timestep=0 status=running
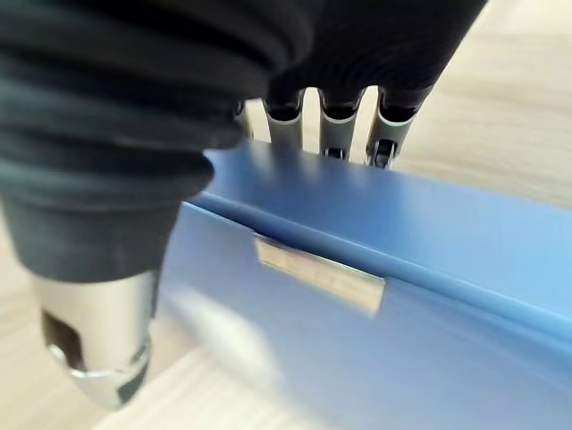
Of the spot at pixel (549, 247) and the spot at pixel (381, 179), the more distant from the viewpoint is the spot at pixel (381, 179).
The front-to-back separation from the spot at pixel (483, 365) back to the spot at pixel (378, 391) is 0.036 meters.
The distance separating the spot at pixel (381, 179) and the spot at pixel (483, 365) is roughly 0.060 meters.
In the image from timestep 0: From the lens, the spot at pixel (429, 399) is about 0.100 meters away.
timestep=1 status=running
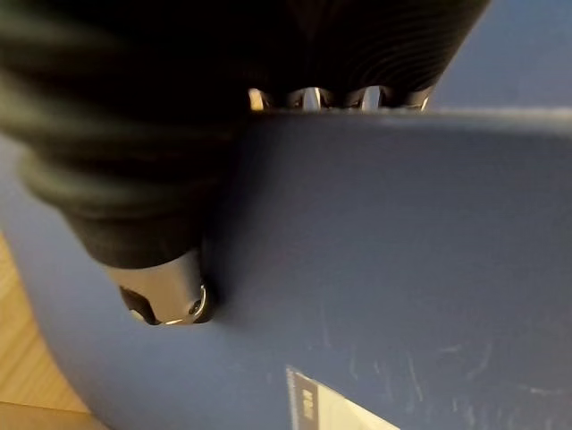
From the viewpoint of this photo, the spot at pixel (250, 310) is 0.087 meters away.
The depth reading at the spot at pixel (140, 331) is 0.126 meters.
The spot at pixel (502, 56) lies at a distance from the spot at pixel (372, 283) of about 0.292 meters.
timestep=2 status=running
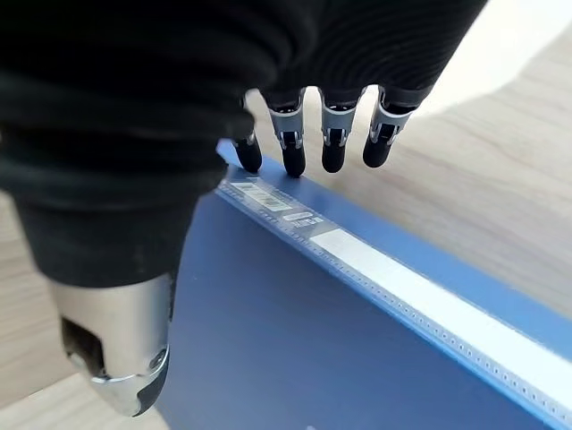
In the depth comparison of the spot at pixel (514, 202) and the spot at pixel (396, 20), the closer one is the spot at pixel (396, 20).
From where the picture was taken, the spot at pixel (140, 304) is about 0.065 meters away.
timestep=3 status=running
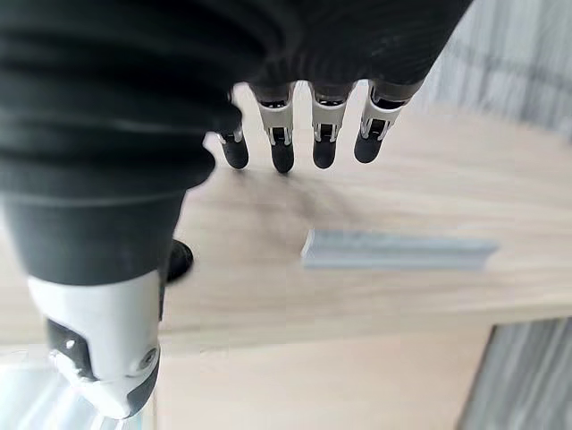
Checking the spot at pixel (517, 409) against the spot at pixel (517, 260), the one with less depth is the spot at pixel (517, 260).
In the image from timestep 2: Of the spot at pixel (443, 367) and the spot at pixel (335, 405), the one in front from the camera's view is the spot at pixel (443, 367).
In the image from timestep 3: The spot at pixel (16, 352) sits 0.093 meters from the camera.
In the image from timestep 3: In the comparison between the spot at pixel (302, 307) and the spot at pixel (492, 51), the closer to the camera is the spot at pixel (302, 307).
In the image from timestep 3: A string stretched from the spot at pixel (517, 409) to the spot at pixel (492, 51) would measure 0.876 meters.
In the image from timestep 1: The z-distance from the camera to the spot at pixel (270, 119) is 0.069 meters.
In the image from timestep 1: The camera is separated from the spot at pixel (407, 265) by 0.062 meters.
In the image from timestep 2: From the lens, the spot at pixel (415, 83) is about 0.092 meters away.
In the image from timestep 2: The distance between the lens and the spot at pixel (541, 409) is 0.080 meters.
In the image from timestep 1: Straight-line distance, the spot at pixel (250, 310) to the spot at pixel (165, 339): 0.052 meters.
